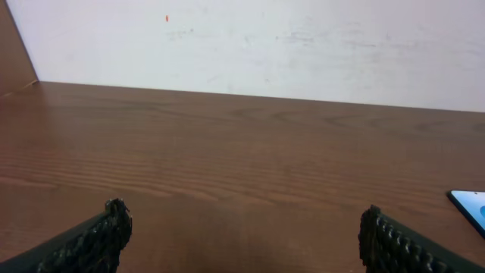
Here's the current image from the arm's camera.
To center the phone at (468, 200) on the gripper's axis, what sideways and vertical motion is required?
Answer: right by 30.5 cm; down by 15.2 cm
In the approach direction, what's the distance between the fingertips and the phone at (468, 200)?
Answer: ~18.9 cm
